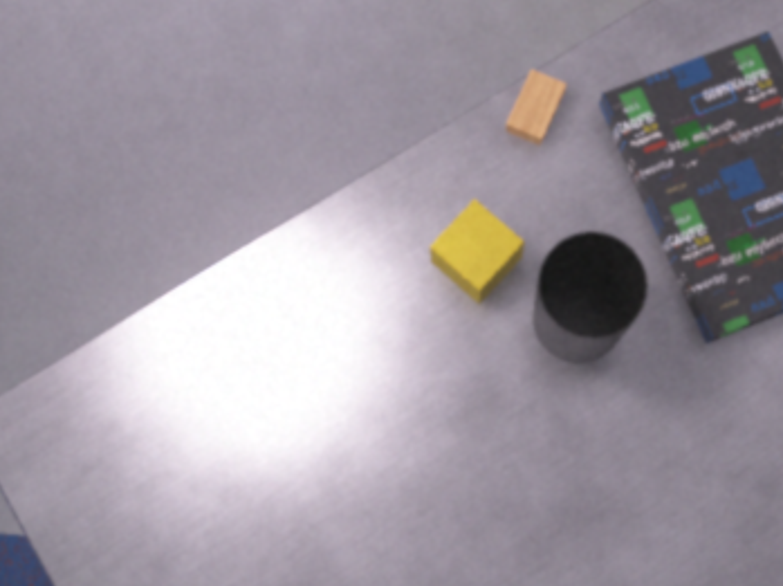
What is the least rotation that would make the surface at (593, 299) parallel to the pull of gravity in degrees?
90
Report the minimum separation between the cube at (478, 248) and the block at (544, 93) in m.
0.065
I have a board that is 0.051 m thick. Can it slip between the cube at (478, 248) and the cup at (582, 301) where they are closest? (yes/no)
no
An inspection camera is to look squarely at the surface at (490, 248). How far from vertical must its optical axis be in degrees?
0
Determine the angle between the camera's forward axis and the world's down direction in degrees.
13
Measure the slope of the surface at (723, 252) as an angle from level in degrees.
0
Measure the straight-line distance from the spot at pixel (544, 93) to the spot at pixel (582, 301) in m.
0.147
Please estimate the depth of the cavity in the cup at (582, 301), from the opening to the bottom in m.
0.099
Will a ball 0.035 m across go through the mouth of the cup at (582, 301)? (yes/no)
yes
